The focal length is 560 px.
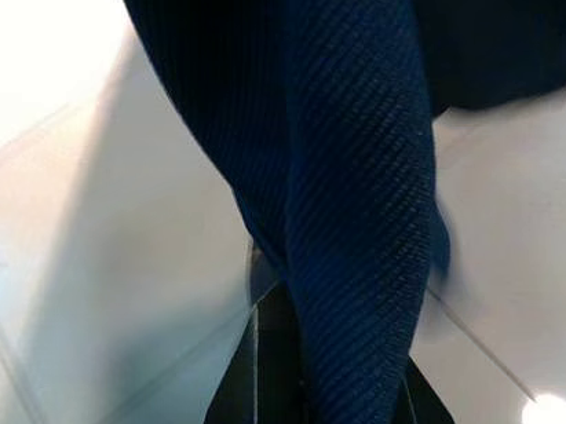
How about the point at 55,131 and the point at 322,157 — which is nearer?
the point at 322,157

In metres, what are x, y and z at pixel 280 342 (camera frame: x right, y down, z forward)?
(0.000, 0.019, 0.080)

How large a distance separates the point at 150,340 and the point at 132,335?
0.087 ft

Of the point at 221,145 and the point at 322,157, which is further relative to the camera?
the point at 221,145

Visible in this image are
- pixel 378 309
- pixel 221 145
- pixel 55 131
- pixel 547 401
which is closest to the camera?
pixel 378 309

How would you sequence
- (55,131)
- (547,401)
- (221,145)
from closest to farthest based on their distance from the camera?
1. (221,145)
2. (547,401)
3. (55,131)

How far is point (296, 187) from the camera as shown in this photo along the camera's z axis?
0.225ft

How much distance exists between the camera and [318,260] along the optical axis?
0.07m

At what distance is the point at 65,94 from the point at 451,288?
69.0 cm

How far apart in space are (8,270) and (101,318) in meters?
0.17

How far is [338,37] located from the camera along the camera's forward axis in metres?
0.06

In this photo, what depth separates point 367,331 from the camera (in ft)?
0.21

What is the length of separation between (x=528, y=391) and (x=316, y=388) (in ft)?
2.27

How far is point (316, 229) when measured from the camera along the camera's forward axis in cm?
6.7

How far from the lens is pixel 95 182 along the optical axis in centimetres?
84.6

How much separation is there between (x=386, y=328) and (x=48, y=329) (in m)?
0.79

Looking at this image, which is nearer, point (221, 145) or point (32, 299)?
point (221, 145)

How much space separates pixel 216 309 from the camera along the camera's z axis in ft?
2.49

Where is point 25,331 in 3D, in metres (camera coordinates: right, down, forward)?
(-0.363, 0.168, 0.761)

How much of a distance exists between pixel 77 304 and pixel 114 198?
168 millimetres

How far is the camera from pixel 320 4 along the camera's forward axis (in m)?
0.06

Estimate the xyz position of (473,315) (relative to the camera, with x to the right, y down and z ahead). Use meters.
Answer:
(0.245, 0.134, 0.715)

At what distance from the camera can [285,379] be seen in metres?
0.07
